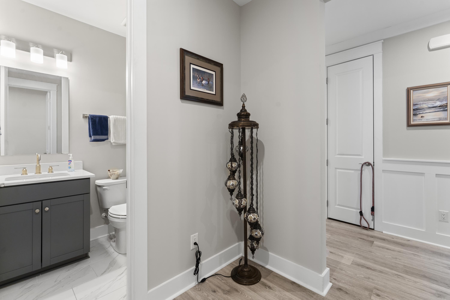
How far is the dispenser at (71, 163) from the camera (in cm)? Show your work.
Edge pixels: (71, 153), (71, 171)
True size ≈ 20.9 cm
Size in the image = 171 - 153 = 18 px
Focal length ≈ 190 px
Distance = focal length · true size / size in the image = 190 · 20.9 / 18 = 220.6 cm
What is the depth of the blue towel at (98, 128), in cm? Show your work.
Edge pixels: (98, 114), (98, 141)
True size ≈ 33.3 cm
Size in the image = 141 - 114 = 27 px
Distance = focal length · true size / size in the image = 190 · 33.3 / 27 = 234.3 cm
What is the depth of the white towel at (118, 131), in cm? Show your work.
Edge pixels: (117, 115), (117, 144)
True size ≈ 39.0 cm
Size in the image = 144 - 115 = 29 px
Distance = focal length · true size / size in the image = 190 · 39.0 / 29 = 255.5 cm
